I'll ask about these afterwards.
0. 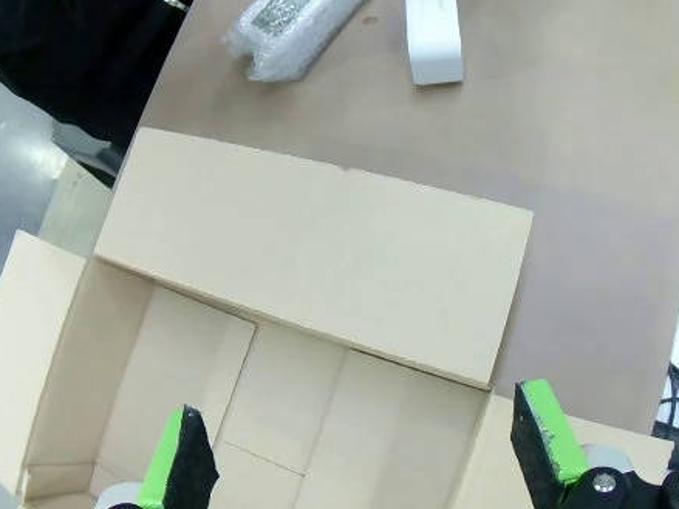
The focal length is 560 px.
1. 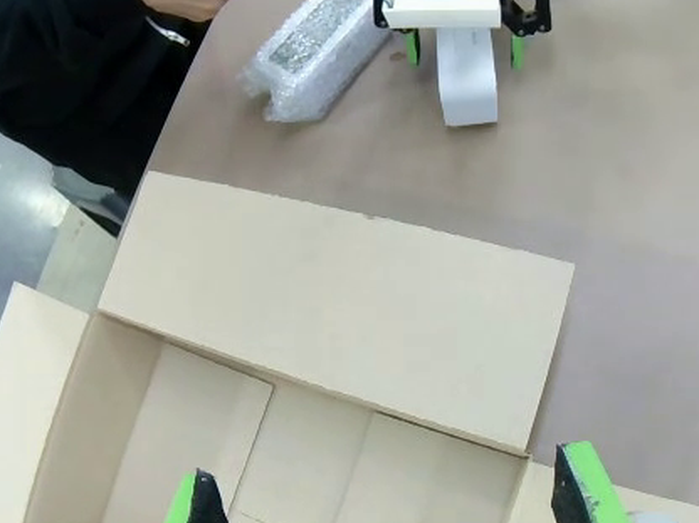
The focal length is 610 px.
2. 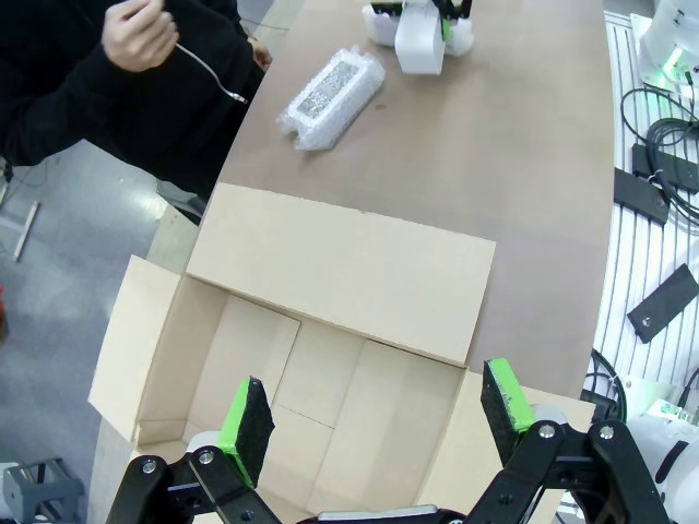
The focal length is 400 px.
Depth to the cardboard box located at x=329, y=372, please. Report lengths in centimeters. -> Roughly 48.6 centimeters
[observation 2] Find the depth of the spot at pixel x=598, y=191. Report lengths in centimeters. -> Roughly 45.1 centimeters
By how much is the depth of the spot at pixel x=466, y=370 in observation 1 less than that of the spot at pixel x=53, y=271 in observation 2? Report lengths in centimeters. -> 170.3 centimeters
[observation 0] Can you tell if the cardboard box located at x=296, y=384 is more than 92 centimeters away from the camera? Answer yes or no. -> No
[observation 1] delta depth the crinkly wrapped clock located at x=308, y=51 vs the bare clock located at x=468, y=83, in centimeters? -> Roughly 7.5 centimeters
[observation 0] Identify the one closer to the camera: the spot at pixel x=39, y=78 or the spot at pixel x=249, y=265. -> The spot at pixel x=249, y=265
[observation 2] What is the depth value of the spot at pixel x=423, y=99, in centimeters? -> Roughly 55.6 centimeters
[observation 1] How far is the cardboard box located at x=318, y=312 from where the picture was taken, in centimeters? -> Roughly 40.7 centimeters
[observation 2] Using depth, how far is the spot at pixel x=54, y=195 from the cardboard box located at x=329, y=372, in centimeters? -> Roughly 284.9 centimeters
